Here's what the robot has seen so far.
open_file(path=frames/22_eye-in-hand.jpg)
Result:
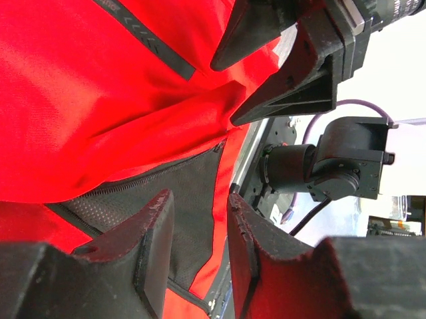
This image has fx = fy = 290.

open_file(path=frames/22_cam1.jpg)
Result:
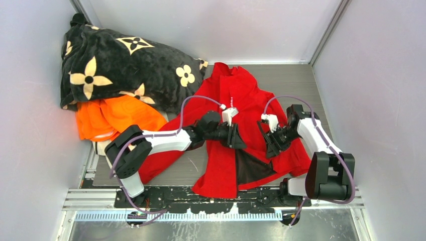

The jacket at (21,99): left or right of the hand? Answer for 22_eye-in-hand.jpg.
Left
